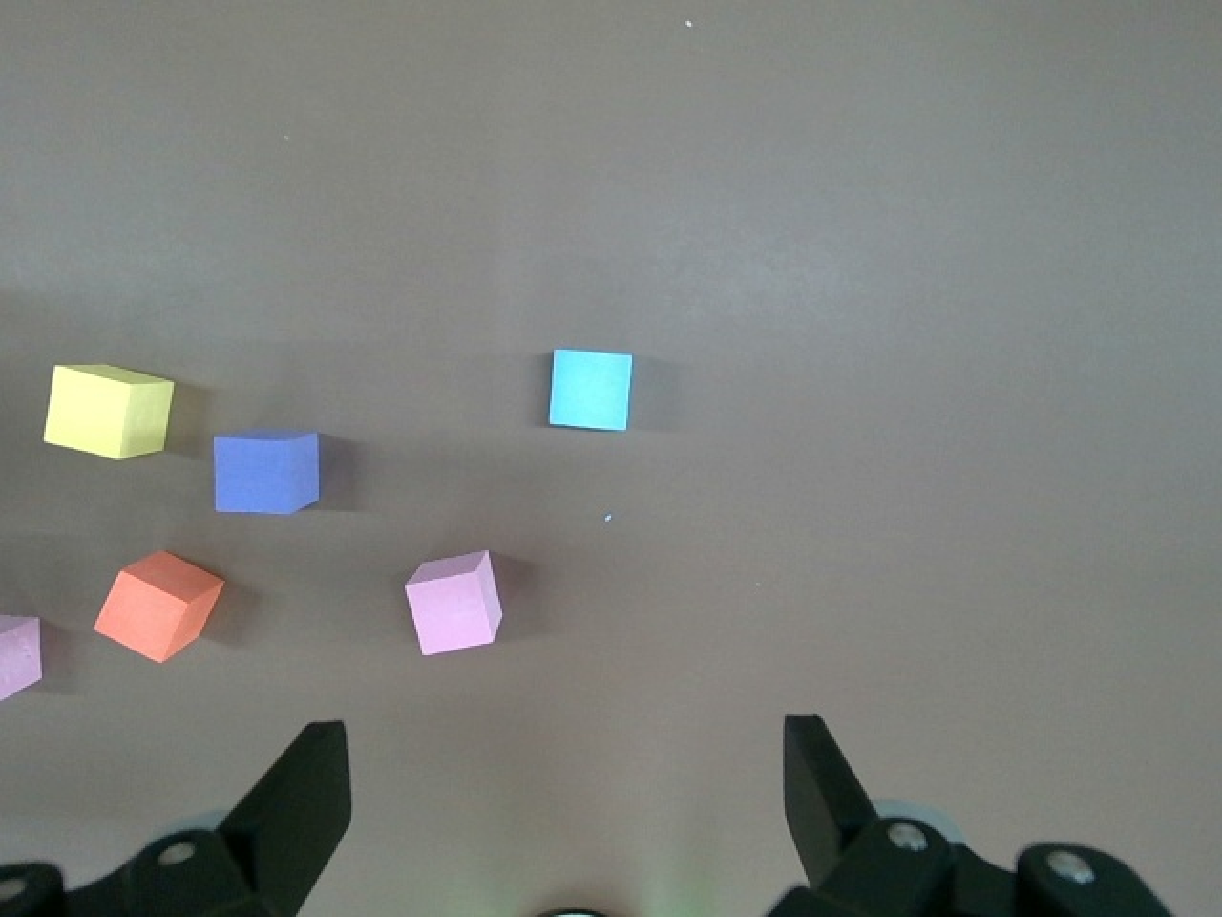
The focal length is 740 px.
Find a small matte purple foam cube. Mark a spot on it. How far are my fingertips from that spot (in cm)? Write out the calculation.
Where the fingertips would meet: at (567, 730), depth ≈ 16.4 cm
Small matte purple foam cube: at (451, 593), depth ≈ 58.9 cm
Forward = object depth - fingertip depth = 58.9 - 16.4 = 42.5 cm
Right of the fingertips ≈ -12.0 cm
Down from the fingertips ≈ 4.5 cm
Total distance = √(forward² + right² + down²) = √(42.5² + (-12.0)² + 4.5²) = 44.4 cm
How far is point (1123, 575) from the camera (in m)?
0.649
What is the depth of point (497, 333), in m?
0.624
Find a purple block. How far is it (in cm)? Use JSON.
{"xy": [20, 631], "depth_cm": 64.3}
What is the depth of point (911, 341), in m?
0.619
